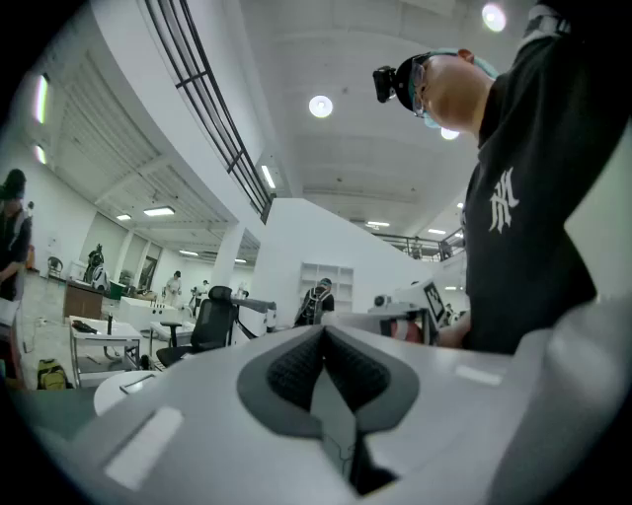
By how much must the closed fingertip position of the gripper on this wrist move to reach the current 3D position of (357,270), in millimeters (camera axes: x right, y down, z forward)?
(748, 347, 2865)

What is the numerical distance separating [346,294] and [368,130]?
4420 millimetres

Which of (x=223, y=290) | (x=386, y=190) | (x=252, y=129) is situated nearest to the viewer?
(x=223, y=290)

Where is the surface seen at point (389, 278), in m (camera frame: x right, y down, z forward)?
(1.461, 0.586, 2.977)

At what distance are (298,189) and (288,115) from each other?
2862 mm

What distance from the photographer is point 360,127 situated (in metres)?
3.386

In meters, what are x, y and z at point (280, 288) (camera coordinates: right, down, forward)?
(-0.792, 0.737, 2.820)

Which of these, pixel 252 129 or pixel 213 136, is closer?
pixel 213 136

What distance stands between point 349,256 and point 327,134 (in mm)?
3715

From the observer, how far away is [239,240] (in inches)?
100.43

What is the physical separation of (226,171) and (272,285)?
87.51 inches

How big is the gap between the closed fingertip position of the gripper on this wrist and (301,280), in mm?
2772

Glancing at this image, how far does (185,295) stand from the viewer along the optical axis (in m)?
4.613

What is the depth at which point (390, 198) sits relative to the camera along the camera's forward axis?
5.950 meters

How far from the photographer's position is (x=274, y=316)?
7.704 feet

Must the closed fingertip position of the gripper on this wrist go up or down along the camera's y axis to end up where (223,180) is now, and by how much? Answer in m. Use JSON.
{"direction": "up", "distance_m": 1.141}

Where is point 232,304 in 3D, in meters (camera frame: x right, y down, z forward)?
(-0.999, 0.600, 1.478)

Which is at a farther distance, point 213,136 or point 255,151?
point 255,151

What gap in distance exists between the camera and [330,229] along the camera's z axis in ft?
10.968

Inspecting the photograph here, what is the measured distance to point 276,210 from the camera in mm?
3601

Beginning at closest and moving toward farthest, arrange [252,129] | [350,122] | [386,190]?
[252,129]
[350,122]
[386,190]

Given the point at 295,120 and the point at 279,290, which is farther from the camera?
the point at 295,120

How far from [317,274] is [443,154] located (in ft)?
17.367

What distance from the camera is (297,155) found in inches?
180.92

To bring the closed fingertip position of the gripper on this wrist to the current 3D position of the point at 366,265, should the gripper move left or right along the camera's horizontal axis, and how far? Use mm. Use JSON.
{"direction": "right", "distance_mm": 954}

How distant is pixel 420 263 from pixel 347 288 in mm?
1984

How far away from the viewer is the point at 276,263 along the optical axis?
305.2 cm
